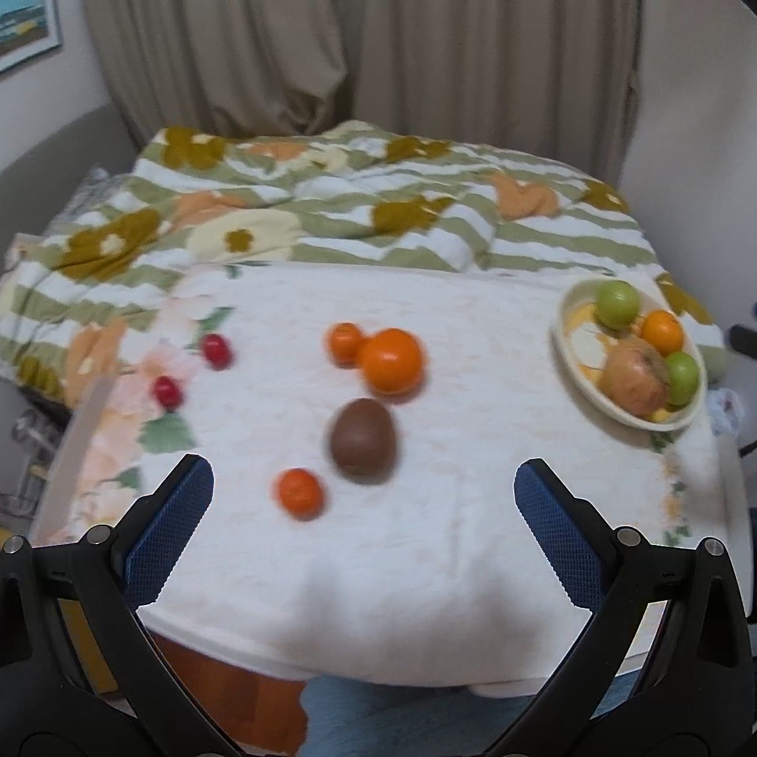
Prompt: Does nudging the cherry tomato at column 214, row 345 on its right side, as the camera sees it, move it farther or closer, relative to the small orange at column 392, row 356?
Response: farther

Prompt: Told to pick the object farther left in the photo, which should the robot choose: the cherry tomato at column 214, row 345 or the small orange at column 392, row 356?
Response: the cherry tomato

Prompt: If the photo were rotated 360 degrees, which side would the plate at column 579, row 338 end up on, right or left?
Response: right

